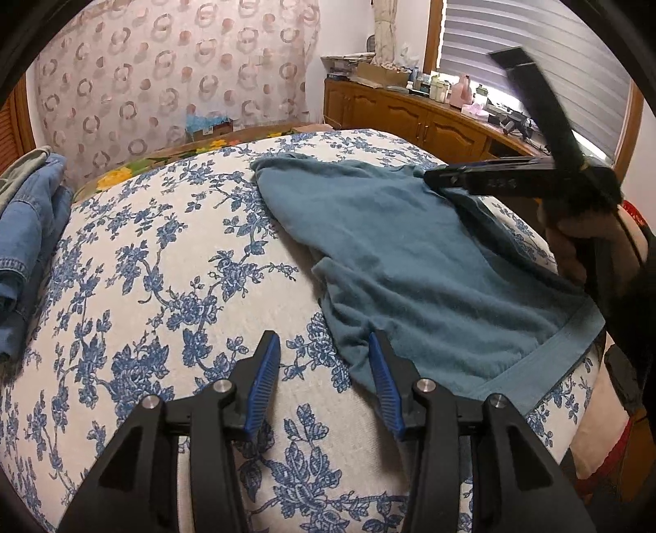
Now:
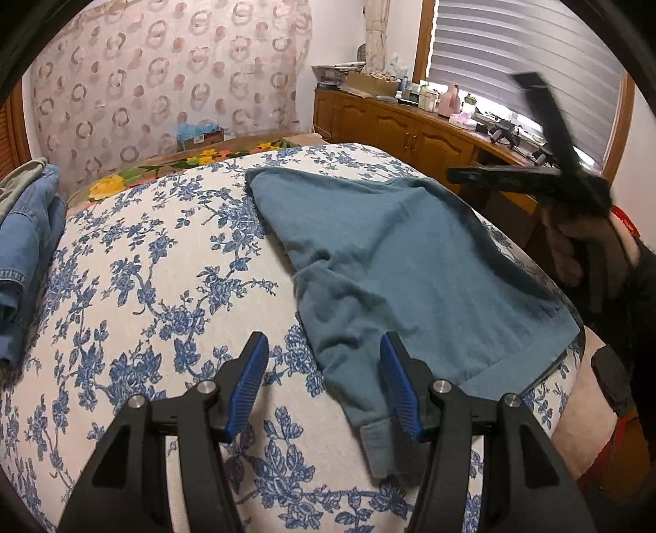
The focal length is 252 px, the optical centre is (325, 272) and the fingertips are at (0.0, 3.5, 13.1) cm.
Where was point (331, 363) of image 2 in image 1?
[356, 357]
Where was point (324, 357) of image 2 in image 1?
[346, 351]
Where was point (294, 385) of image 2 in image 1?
[318, 379]
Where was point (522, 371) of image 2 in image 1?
[548, 364]
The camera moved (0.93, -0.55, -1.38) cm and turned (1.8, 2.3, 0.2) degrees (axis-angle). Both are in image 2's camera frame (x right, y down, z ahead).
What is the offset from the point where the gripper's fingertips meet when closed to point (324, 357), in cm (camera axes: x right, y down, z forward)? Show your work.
In image 1: (346, 351)
Lens distortion: too large to triangulate
Depth ≈ 13.2 cm
Right of the camera ≈ -0.1 cm
Down from the camera ≈ 4.6 cm
From the fingertips = (right, down, depth) − fingertips = (-0.1, 4.6, 13.2) − (0.0, 3.5, 13.1) = (-0.1, 1.1, 0.1) cm
Between the fingers? maybe
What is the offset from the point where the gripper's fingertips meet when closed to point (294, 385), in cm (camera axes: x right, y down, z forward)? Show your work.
In image 1: (318, 379)
Lens distortion: too large to triangulate
Depth ≈ 12.9 cm
Right of the camera ≈ -1.7 cm
Down from the camera ≈ 6.2 cm
From the fingertips = (right, down, depth) − fingertips = (-1.7, 6.2, 12.9) − (0.0, 3.5, 13.1) = (-1.7, 2.7, -0.2) cm
Between the fingers? no
